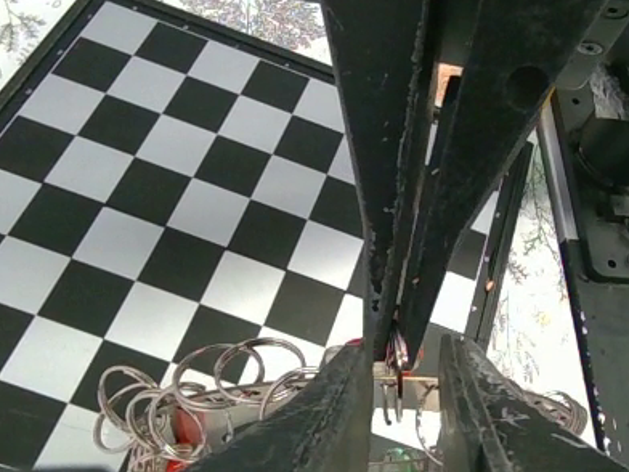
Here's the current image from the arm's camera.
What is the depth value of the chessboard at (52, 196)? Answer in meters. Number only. 0.404
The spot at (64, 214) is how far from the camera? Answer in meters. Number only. 0.399
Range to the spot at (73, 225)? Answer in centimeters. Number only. 39.6
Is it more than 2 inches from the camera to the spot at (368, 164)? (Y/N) Y
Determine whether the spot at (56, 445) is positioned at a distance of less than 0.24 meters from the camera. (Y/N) N
